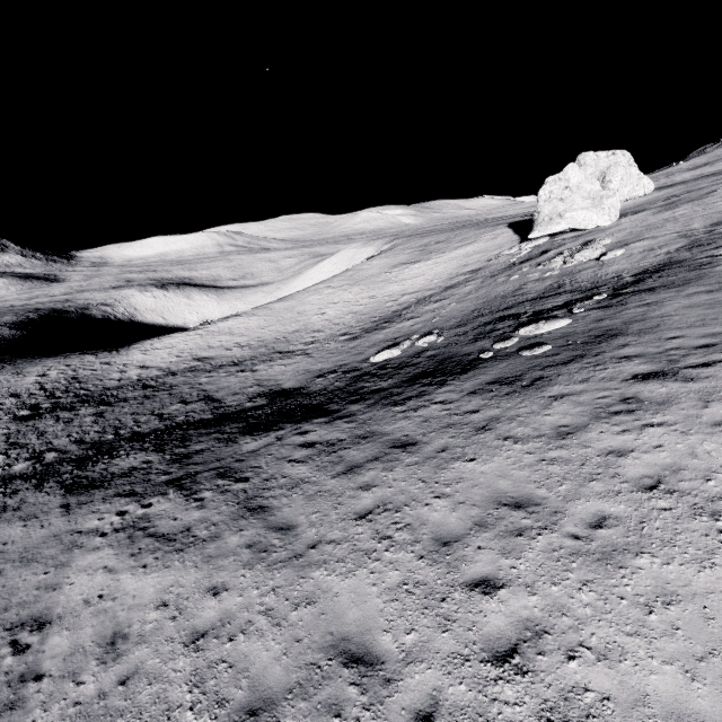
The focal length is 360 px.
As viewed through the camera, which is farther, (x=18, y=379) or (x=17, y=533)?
(x=18, y=379)

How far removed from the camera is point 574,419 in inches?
364

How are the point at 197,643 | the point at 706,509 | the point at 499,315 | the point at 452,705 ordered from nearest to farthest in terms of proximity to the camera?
the point at 452,705 → the point at 706,509 → the point at 197,643 → the point at 499,315

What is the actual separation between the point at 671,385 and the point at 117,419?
2948cm

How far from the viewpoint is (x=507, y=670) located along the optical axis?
16.8ft

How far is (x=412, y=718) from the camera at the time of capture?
16.5 feet

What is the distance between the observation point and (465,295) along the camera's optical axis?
97.5ft

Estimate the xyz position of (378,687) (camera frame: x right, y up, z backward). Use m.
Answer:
(0.27, -4.97, -5.49)

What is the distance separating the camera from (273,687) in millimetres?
5965

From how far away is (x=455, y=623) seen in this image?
19.4 feet

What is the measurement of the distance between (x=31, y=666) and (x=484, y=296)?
2753 centimetres

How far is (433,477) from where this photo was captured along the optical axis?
9188 millimetres

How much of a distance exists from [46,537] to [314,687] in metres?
12.6

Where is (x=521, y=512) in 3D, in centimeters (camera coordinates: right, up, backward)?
(327, -308, -734)

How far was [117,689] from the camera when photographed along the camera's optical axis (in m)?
6.81

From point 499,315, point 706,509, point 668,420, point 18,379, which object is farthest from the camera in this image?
point 18,379

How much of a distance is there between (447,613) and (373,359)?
16.0m

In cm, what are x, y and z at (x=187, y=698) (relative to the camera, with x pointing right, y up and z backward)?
(-299, -584, -624)

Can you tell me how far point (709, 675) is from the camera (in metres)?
4.42

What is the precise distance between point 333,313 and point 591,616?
38883mm

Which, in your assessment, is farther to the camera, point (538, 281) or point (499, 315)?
point (538, 281)

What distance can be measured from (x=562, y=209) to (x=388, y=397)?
28491mm

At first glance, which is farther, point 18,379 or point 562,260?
point 18,379
